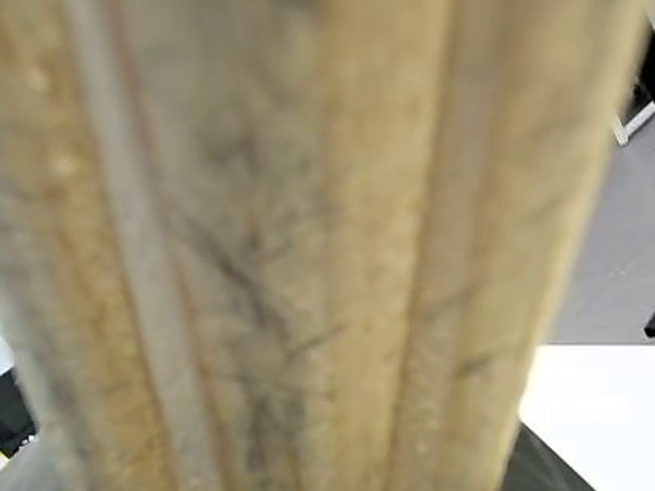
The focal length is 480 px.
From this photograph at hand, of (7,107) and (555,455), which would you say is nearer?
(7,107)

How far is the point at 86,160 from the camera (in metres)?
0.04

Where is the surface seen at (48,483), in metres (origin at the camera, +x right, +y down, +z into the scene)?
(-0.035, 0.030, 0.055)

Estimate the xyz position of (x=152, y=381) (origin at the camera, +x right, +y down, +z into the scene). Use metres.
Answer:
(-0.019, 0.014, 0.049)

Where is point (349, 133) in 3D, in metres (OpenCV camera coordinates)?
(0.002, -0.009, 0.042)

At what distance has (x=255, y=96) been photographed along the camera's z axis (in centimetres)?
4.0

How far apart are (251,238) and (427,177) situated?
0.054ft

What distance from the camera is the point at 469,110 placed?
44mm

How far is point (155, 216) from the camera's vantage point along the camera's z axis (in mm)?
43

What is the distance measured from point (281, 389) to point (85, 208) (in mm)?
25

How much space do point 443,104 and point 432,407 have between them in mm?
30

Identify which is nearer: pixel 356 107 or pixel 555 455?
pixel 356 107

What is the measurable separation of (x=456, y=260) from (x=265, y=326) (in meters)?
0.02

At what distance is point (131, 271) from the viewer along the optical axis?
1.78 inches

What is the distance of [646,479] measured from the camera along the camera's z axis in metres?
0.33

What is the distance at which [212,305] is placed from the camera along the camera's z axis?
4.5 centimetres

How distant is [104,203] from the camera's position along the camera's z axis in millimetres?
44

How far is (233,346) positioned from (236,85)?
0.02 metres

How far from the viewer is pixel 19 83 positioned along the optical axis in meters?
0.04
